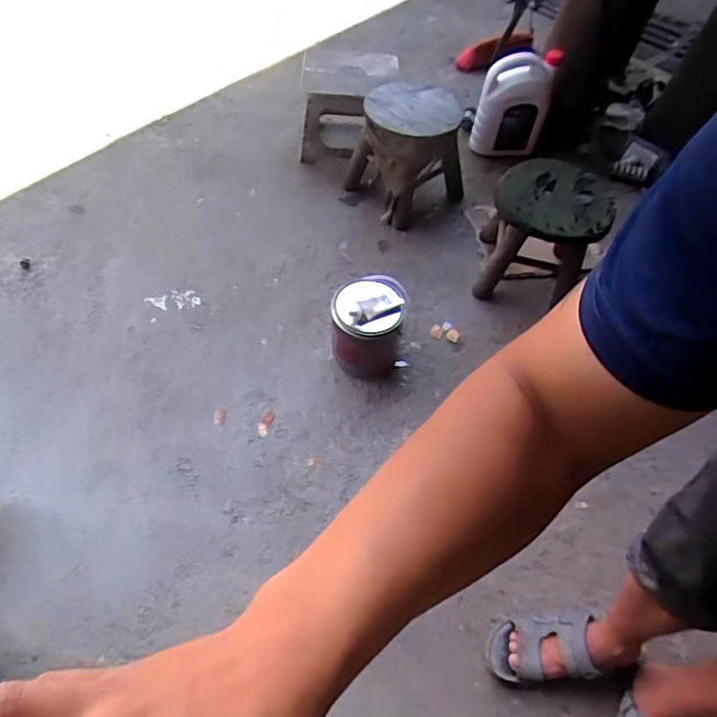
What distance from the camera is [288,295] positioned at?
141.5 centimetres

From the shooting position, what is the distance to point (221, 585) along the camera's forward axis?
1.02 meters

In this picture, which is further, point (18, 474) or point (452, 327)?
point (452, 327)

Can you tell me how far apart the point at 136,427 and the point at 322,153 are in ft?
3.22

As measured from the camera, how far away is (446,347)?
1.33m

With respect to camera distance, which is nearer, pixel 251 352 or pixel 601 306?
pixel 601 306

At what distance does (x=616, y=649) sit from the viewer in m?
0.88

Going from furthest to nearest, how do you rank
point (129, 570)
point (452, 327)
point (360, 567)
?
point (452, 327), point (129, 570), point (360, 567)

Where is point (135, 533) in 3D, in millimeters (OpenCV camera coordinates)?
(-426, 333, 1073)

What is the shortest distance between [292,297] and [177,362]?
1.052 feet

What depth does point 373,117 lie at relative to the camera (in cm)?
143.0

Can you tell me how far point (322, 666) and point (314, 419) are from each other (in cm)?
99.4

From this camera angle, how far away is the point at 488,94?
1716 millimetres

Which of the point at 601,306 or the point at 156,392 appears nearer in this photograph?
the point at 601,306

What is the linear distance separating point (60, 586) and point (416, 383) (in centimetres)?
79.6

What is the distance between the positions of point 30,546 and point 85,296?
637 millimetres

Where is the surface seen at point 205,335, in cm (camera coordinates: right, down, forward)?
(-36.7, -5.5, 134.9)

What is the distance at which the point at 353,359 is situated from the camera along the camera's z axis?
1.30 metres

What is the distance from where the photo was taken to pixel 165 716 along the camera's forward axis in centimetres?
19.6

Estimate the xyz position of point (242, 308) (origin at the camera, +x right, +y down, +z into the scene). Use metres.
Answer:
(-0.286, -0.123, 1.383)

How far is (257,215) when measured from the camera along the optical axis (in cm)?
160.8

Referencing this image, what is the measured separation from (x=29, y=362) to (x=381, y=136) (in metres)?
1.01

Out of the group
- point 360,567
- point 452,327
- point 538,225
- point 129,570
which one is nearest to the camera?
point 360,567
